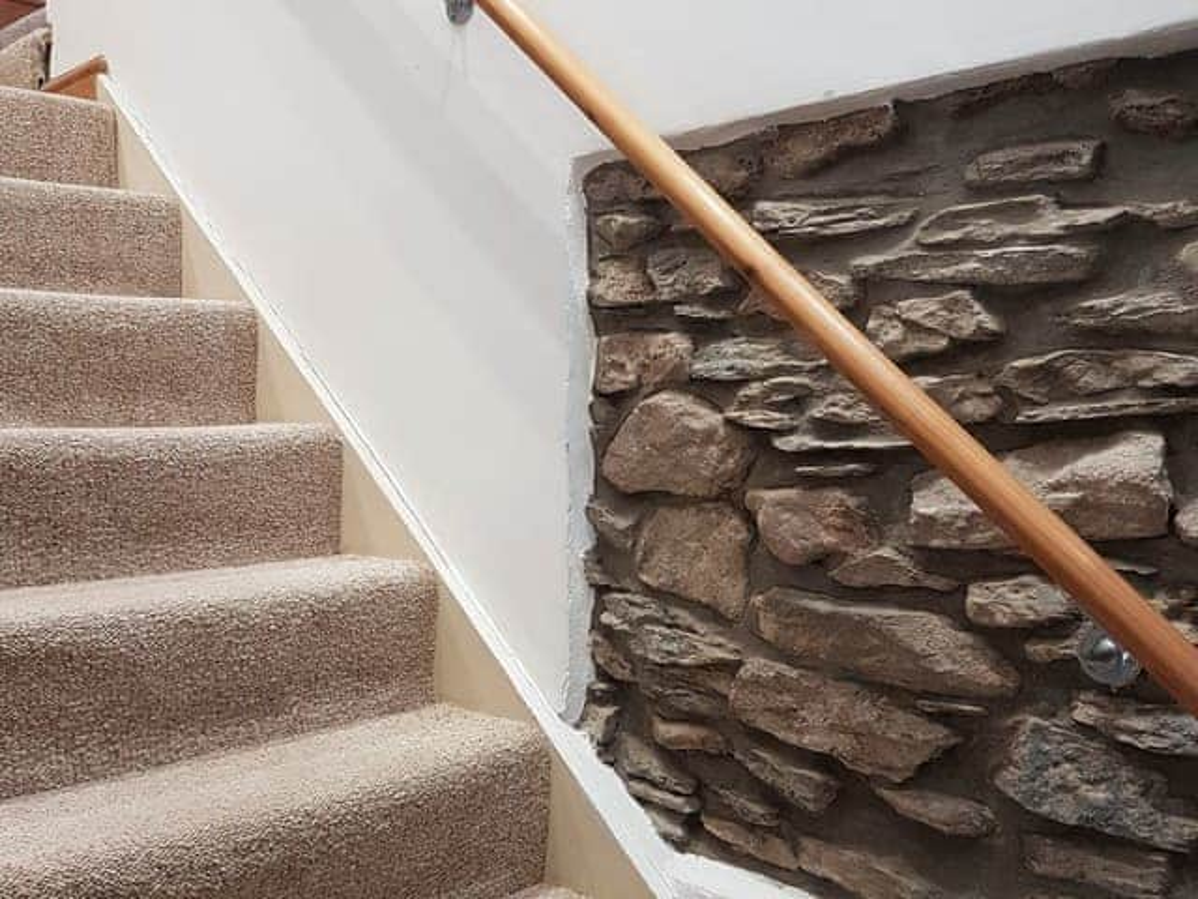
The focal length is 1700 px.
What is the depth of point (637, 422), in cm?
188.4
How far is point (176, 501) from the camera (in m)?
2.076
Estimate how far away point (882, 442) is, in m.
1.648
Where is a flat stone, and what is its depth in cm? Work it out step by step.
Position in the image: (882, 643)
Opposite edges: (751, 609), (1019, 680)
Size in pixels = sqrt((1019 - 751)^2 + (680 - 609)^2) = 277 px
Actual size ≈ 27.0 cm
Depth = focal length * actual size / size in pixels = 1700 * 27.0 / 277 = 165.7 cm
